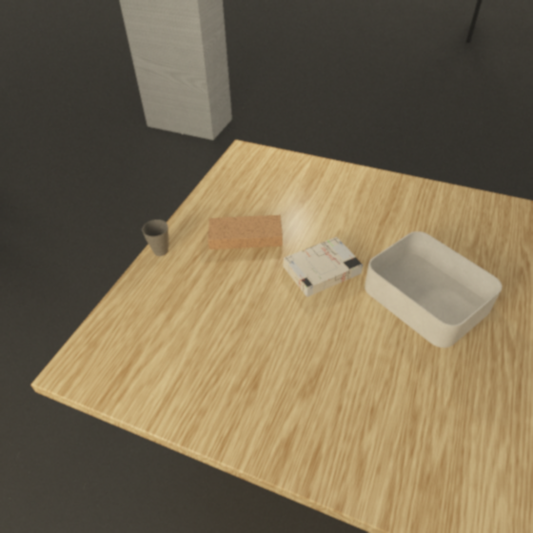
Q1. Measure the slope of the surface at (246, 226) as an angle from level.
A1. 0 degrees

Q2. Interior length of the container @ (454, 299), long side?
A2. 21.9 cm

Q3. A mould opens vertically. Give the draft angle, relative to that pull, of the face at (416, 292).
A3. 90 degrees

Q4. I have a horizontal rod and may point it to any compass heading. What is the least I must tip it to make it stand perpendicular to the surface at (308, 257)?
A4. 90 degrees

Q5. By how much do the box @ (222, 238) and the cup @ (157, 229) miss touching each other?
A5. 9.1 cm

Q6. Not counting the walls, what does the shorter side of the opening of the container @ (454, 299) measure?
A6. 17.3 cm

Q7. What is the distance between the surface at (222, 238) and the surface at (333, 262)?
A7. 26.6 cm

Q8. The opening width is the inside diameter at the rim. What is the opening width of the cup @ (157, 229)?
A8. 5.6 cm

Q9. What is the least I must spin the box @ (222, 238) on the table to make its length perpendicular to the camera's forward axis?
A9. 3 degrees

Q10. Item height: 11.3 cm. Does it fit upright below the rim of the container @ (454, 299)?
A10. No

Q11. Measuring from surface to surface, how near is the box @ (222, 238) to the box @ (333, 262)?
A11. 6.0 cm

